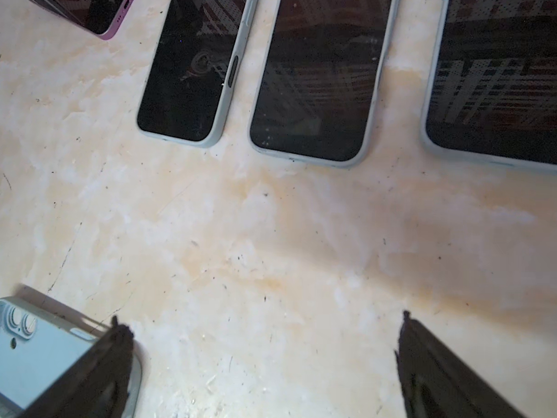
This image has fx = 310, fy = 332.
[request] how far forward along the gripper's pointing direction is the light blue phone case near x=33, y=357 relative to the finger tips
Tell me briefly.
[reply] 0.091 metres more.
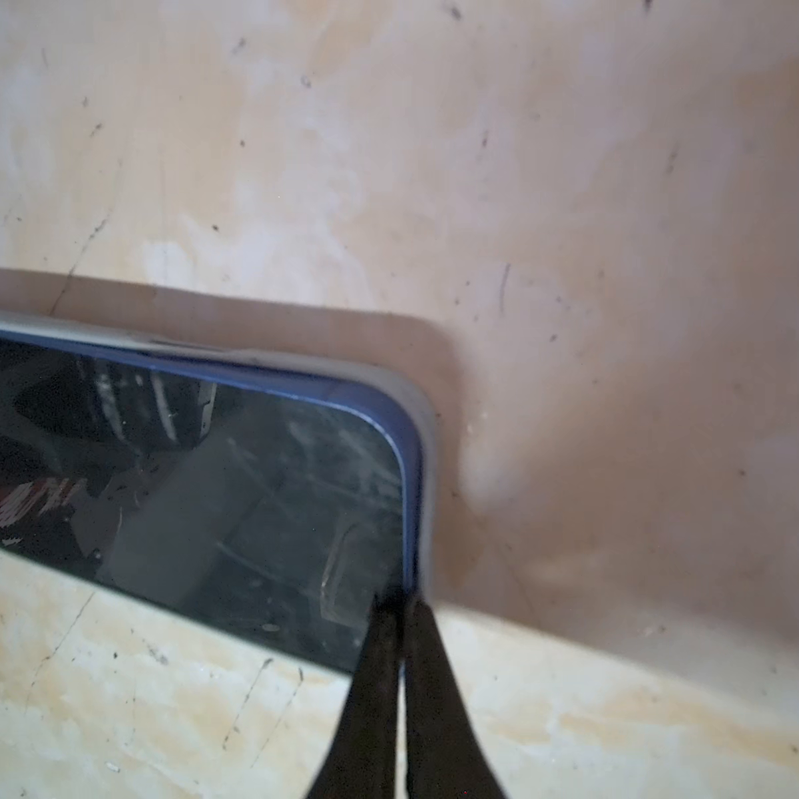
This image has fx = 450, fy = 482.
[request] how far forward along the gripper's pointing direction is the pale phone case near x=431, y=470 relative to the finger tips
Tell me briefly.
[reply] 0.011 metres more.
